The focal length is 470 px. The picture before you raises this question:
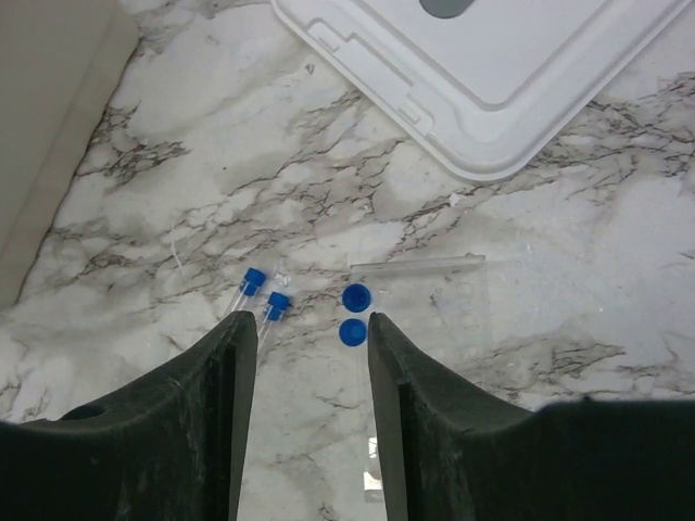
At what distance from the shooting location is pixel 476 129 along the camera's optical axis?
0.941 ft

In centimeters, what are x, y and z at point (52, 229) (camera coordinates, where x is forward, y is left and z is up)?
(34.7, 22.5, 2.4)

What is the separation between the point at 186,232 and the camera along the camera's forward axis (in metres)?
0.33

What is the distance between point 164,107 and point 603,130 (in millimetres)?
293

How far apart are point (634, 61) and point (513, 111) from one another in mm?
79

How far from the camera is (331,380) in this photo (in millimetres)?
302

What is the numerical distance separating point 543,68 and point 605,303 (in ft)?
0.47

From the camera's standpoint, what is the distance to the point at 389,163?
1.007 ft

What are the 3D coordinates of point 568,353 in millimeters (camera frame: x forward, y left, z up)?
(279, -129, -54)

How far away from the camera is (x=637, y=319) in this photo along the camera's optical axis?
0.28m

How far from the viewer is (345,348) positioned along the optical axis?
30.2 cm

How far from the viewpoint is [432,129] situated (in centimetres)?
28.8

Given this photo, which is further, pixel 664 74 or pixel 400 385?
pixel 664 74

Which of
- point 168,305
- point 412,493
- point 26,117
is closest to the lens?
point 412,493

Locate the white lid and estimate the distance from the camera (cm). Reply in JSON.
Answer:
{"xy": [516, 65], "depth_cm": 28.4}

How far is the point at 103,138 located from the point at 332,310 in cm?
21.8

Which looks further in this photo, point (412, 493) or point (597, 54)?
point (597, 54)

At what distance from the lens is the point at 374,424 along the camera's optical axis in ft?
0.97
